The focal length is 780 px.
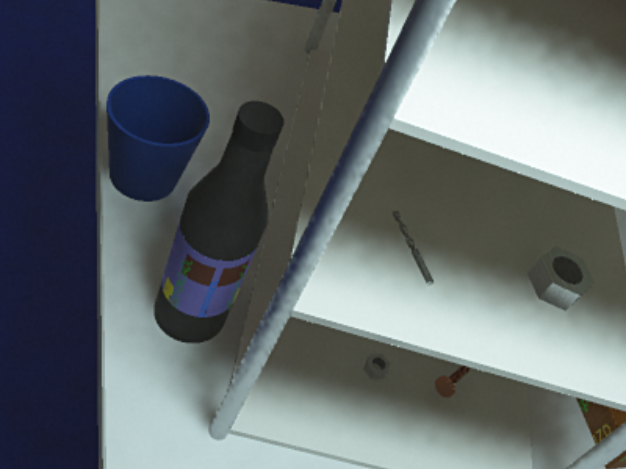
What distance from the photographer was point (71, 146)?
1.76 metres

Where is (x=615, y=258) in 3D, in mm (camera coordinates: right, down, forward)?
(245, 20, 614)

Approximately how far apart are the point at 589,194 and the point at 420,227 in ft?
0.64

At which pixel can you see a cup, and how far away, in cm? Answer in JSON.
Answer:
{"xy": [154, 121], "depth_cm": 73.8}

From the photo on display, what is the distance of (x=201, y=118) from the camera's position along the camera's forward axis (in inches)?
27.86

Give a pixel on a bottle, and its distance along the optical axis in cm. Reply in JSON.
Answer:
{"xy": [219, 232], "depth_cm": 54.8}

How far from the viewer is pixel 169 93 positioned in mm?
718

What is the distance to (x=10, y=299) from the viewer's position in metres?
1.49

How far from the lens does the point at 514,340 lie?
527mm

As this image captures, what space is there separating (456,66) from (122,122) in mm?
399

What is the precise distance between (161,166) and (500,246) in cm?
29.8

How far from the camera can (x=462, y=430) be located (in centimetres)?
67.1

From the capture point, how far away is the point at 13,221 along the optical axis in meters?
1.59

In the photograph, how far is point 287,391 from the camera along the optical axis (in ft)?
2.12

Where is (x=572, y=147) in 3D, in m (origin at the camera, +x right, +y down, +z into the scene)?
(0.135, -0.045, 0.396)
